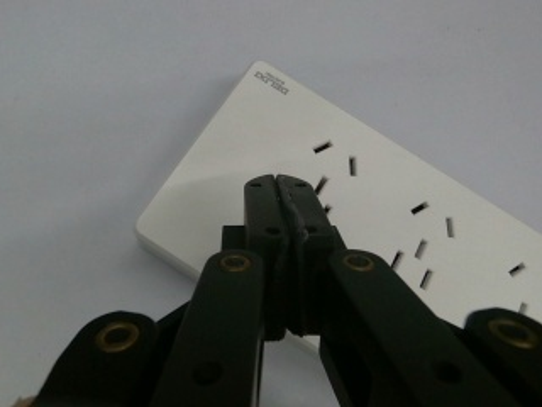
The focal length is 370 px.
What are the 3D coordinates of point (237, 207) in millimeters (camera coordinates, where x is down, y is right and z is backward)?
(2, -12, -131)

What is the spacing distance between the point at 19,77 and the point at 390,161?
16.1cm

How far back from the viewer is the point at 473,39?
0.207 m

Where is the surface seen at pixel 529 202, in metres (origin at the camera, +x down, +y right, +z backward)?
(0.000, 0.125, -0.185)

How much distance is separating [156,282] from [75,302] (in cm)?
3.1

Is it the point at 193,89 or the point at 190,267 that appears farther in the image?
the point at 193,89

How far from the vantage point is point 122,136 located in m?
0.155

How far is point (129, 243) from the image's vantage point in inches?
5.68

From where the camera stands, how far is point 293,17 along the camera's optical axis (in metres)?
0.189

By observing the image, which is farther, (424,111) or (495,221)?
(424,111)

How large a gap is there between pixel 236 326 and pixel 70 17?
0.573ft

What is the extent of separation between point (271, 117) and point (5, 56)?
0.122 meters

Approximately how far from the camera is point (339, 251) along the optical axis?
0.260 ft

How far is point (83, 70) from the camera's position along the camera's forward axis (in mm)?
160

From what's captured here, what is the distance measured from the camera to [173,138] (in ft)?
0.523

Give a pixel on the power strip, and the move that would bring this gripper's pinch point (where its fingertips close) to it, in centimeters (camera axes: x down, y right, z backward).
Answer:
[402,223], offset (0.5, 4.6, -2.9)

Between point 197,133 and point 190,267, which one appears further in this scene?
point 197,133

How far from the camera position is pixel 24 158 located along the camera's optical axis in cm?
14.5
